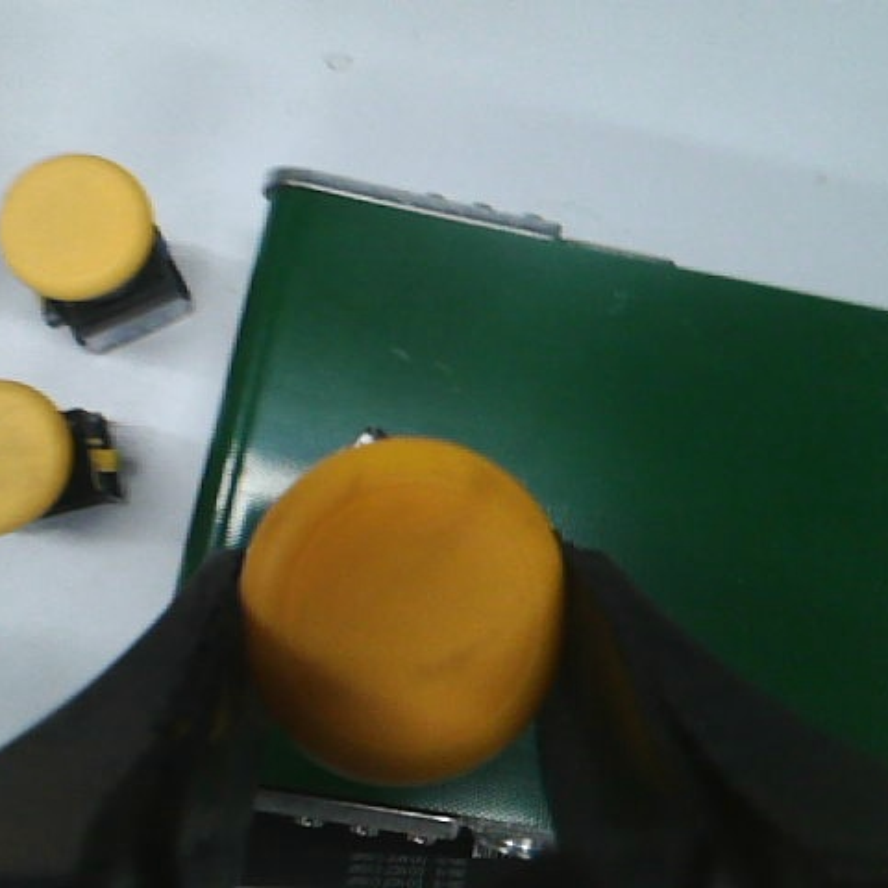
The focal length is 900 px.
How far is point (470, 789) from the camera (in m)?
0.223
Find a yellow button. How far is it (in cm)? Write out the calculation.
Position in the image: (74, 217)
Edges: (8, 260), (142, 193)
Span in the image = √((142 − 8)² + (260 − 193)²) = 150 px
Actual span ≈ 3.7 cm
Distance from the camera = focal length × actual span ÷ span in the image = 900 × 3.7 ÷ 150 = 22.2 cm
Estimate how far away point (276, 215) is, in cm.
24.4
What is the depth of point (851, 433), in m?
0.249
